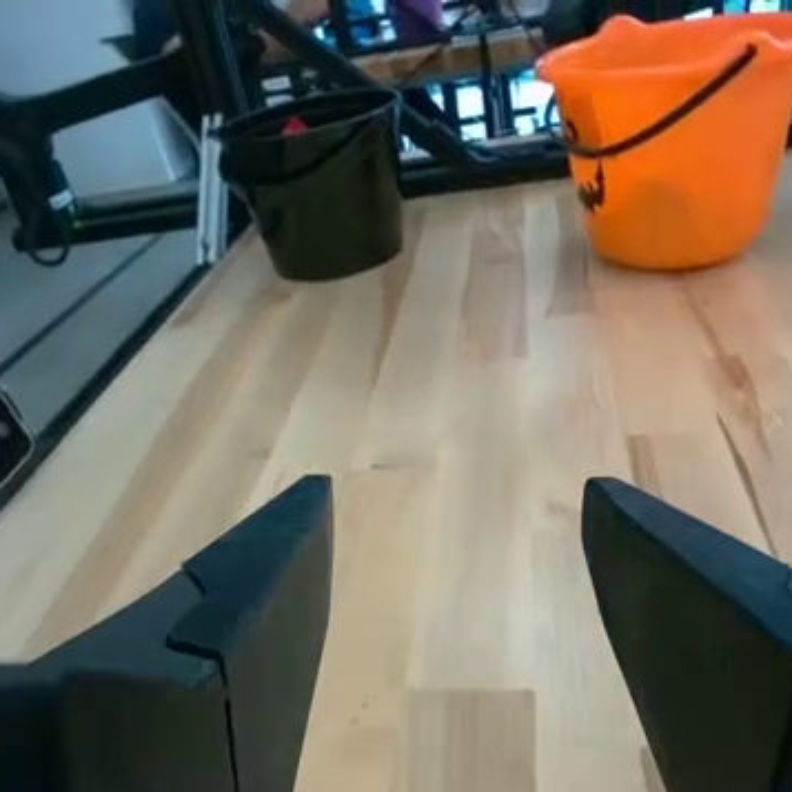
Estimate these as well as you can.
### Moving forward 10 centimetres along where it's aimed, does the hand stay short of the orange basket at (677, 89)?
yes

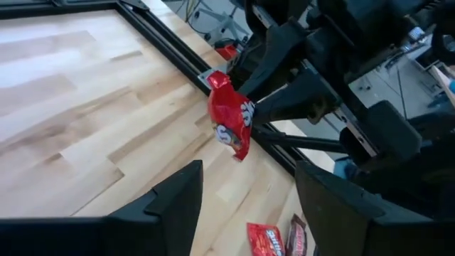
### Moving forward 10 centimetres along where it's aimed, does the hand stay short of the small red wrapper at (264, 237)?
yes

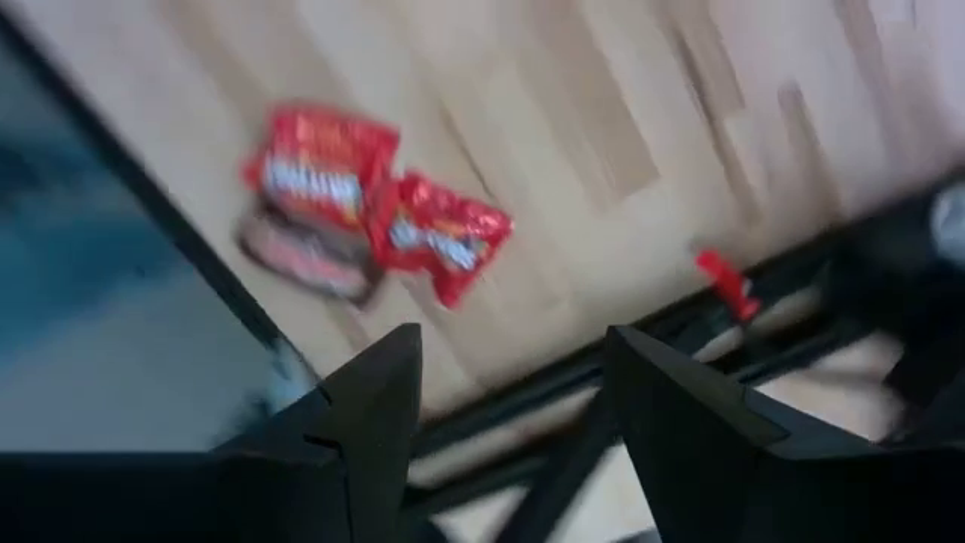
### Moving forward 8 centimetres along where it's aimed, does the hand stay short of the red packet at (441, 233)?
yes

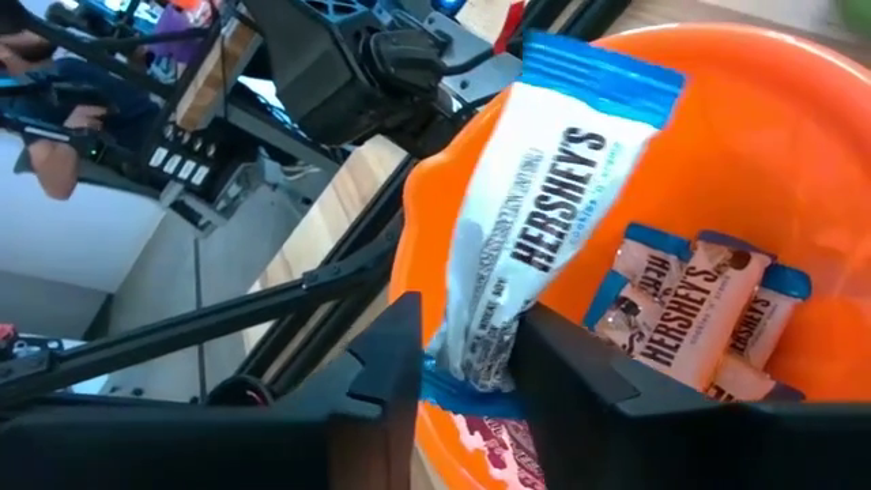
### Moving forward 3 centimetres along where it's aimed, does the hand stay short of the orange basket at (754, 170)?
yes

